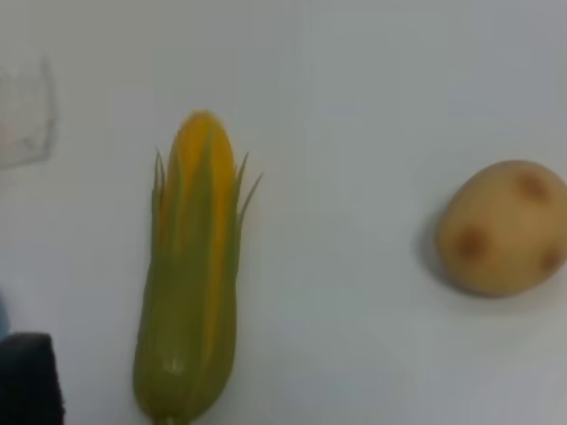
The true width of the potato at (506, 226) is 77 millimeters.
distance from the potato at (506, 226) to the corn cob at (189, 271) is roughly 161 millimeters
